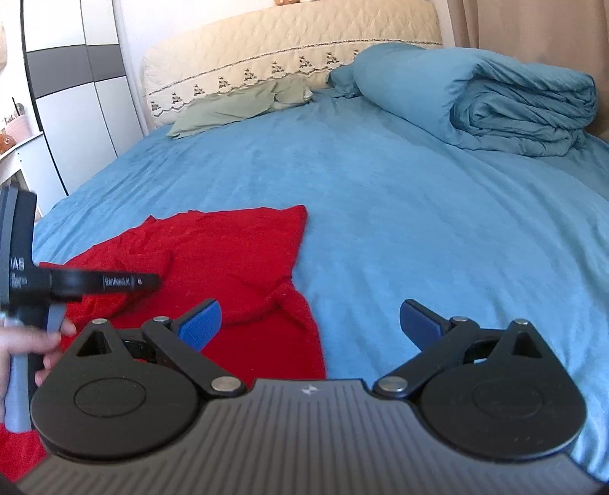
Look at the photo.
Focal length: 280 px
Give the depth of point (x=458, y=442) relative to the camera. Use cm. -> 3.8 centimeters
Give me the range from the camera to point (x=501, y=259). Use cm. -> 23.4 centimeters
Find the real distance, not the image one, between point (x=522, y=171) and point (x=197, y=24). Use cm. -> 181.8 centimeters
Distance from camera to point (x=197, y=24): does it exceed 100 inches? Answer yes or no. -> No
